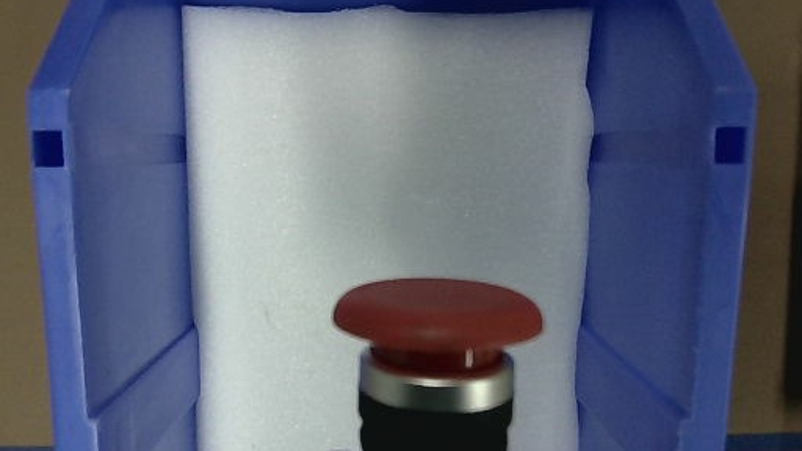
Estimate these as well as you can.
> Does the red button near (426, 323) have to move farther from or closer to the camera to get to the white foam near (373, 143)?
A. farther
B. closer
A.
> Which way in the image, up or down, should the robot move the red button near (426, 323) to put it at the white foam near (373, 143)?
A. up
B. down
A.
